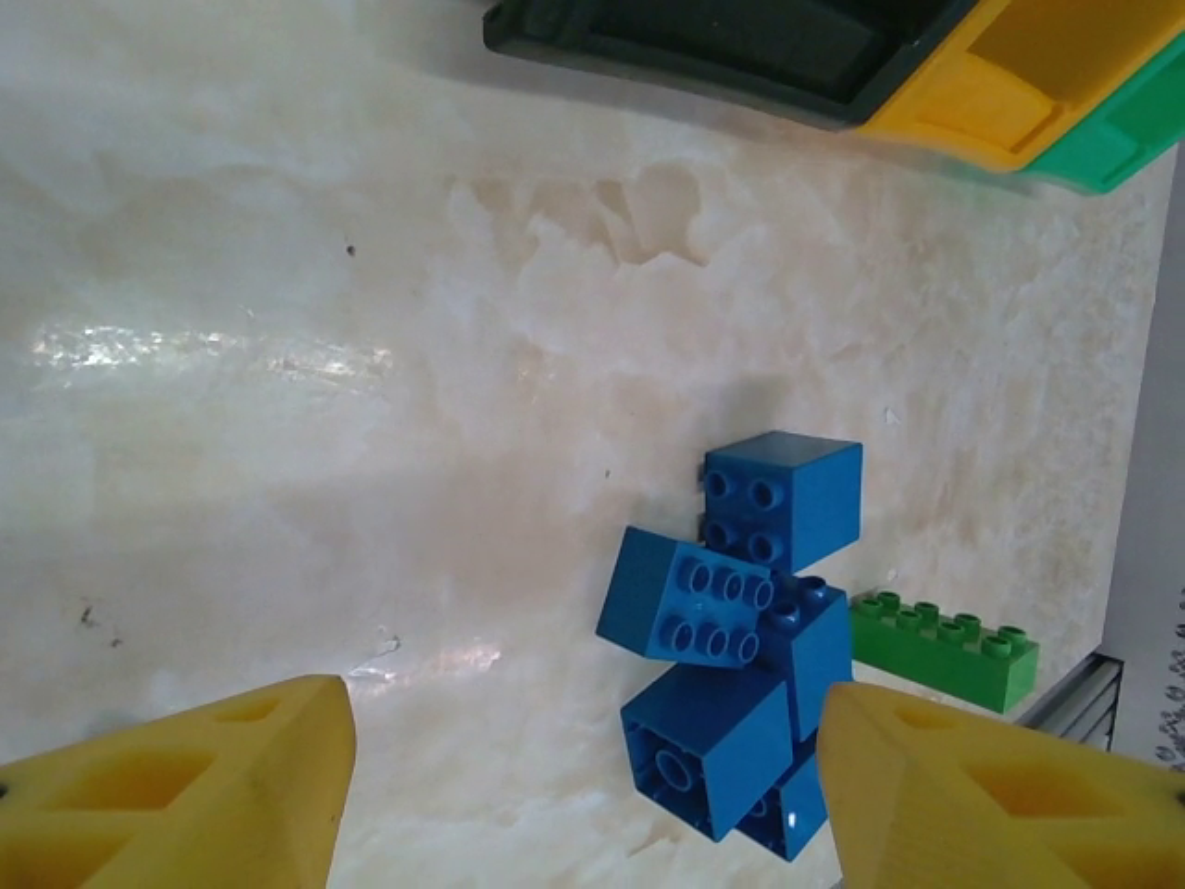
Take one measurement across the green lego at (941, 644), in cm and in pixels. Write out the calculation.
True size ≈ 2.8 cm
Edges: (928, 685), (951, 619)
Size in pixels = √((951 − 928)² + (685 − 619)²) = 70 px
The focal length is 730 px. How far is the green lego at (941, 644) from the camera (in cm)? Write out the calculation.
Distance = focal length × true size ÷ size in pixels = 730 × 2.8 ÷ 70 = 29.2 cm
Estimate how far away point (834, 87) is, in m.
0.181
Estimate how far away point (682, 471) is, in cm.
21.8
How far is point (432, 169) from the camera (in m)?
0.151
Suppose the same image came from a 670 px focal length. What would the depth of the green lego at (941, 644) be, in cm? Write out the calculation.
Distance = focal length × true size ÷ size in pixels = 670 × 2.8 ÷ 70 = 26.8 cm
